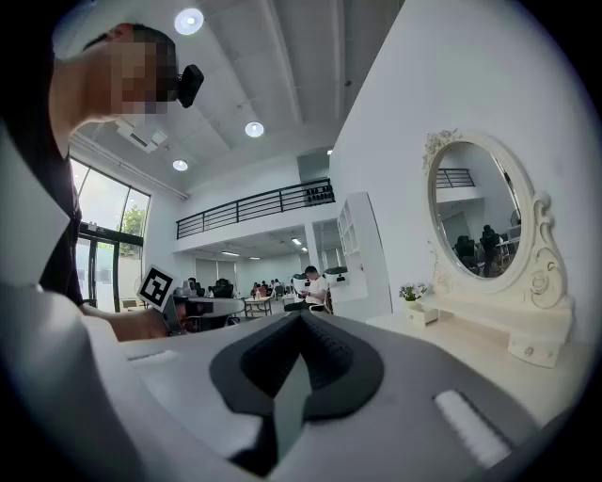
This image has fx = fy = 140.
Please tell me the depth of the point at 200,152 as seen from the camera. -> 4.10 m
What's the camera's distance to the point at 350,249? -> 2.08 m
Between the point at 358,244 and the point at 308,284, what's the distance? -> 1.55 m
